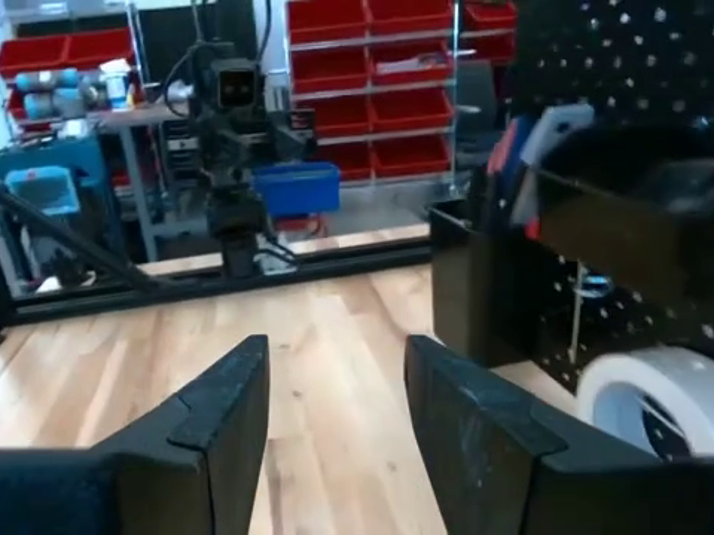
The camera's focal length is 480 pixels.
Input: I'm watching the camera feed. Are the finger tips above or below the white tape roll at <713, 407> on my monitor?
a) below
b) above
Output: b)
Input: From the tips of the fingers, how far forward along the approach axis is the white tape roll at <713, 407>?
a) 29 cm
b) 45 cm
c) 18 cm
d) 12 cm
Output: d)
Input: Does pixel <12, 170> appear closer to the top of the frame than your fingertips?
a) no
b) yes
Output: b)
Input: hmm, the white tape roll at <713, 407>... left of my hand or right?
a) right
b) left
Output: a)
